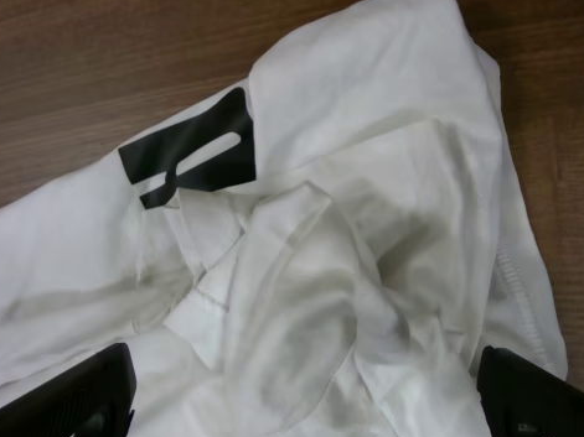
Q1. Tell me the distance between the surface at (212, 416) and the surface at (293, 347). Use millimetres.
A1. About 83 millimetres

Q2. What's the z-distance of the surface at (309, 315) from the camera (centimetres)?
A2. About 14.8 centimetres

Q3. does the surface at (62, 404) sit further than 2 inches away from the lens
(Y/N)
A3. Y

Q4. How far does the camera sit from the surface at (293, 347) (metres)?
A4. About 0.149 metres

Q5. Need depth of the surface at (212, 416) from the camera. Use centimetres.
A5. About 20.1 centimetres

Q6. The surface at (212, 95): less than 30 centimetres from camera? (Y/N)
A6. Y

